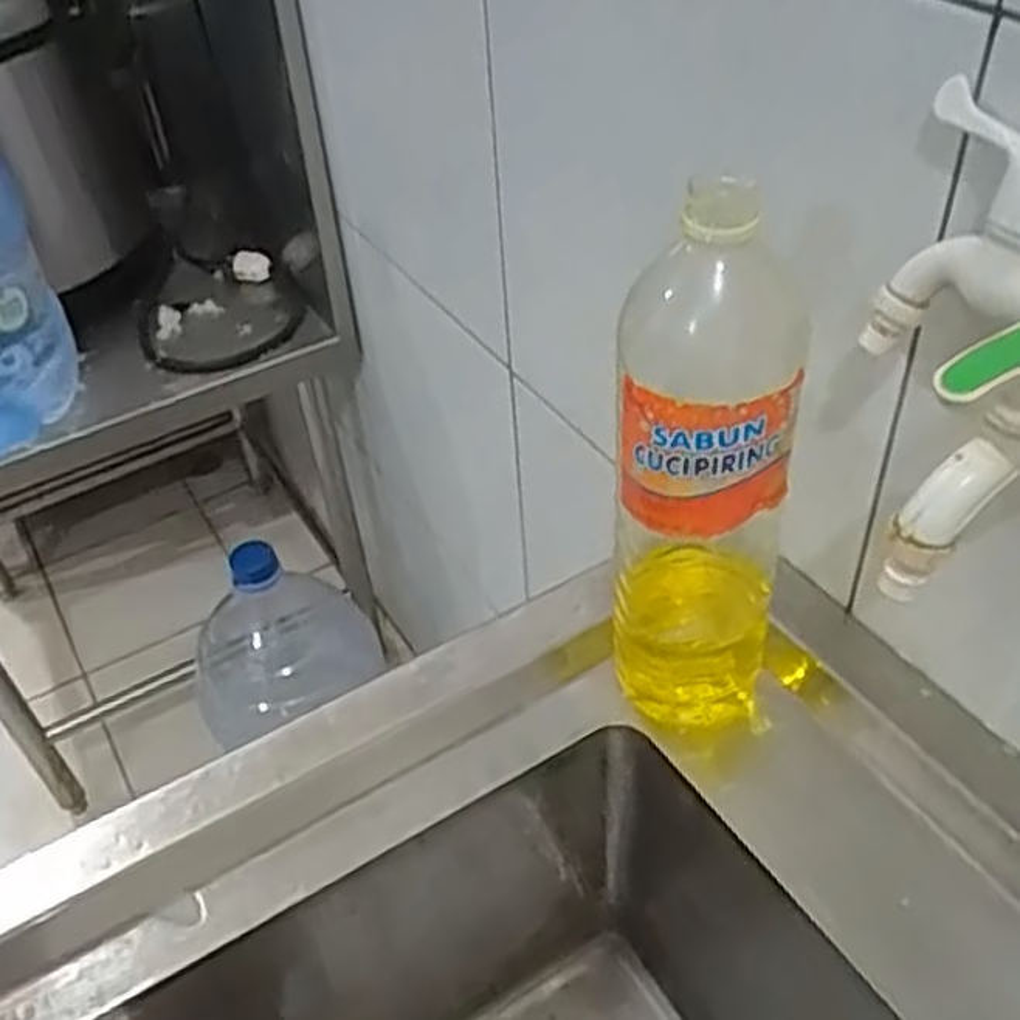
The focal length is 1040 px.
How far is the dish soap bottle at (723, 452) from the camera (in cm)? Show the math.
Edge pixels: (719, 176), (705, 732)
Real size ≈ 27.8 cm
Size in the image = √((719 - 705)² + (732 - 176)²) = 556 px
Depth = focal length · real size / size in the image = 1040 · 27.8 / 556 = 52.0 cm
